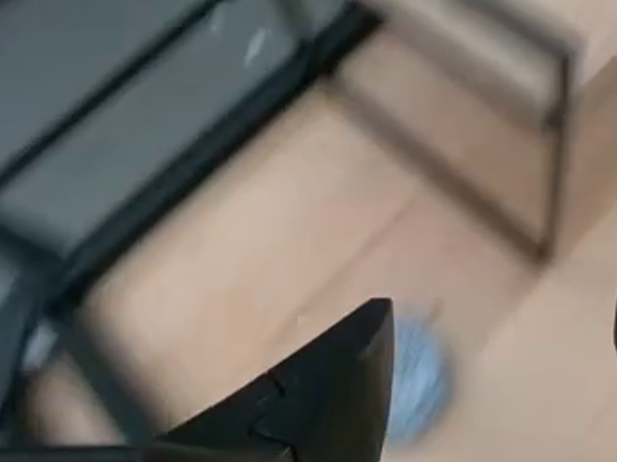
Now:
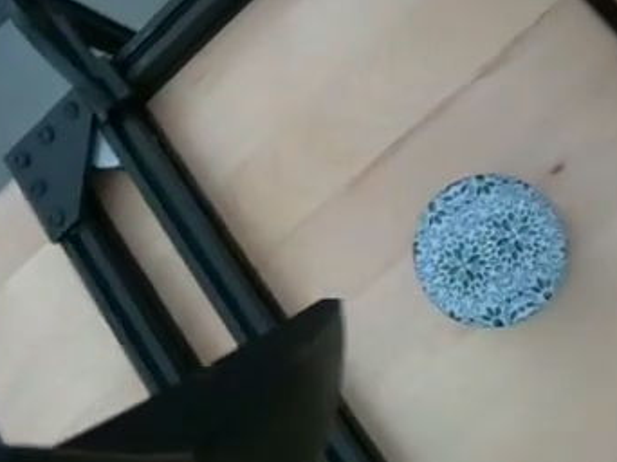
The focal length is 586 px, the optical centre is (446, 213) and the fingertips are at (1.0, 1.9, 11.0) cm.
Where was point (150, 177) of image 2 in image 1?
[81, 356]
